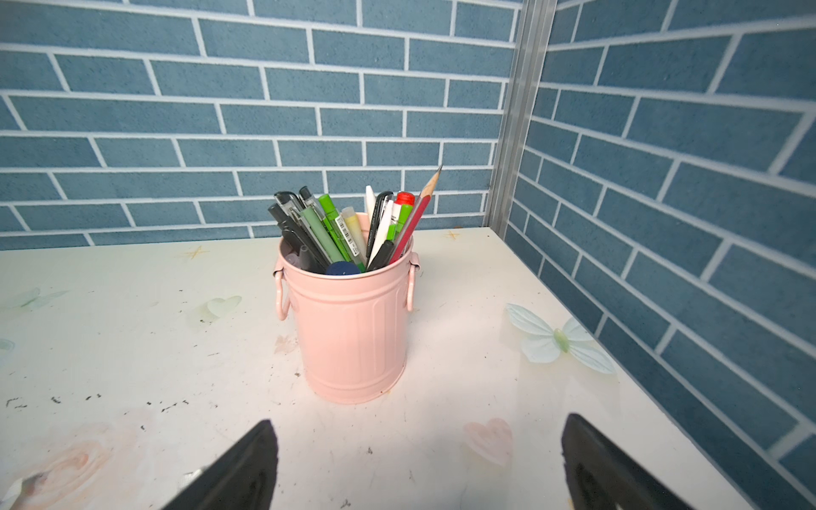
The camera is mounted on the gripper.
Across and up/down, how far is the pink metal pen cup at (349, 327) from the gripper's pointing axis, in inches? left by 1.6 / down by 1.4
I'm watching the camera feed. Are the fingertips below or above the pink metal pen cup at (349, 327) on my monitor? below
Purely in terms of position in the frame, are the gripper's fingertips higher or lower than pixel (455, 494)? higher
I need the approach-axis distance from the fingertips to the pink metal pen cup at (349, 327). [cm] 9.2
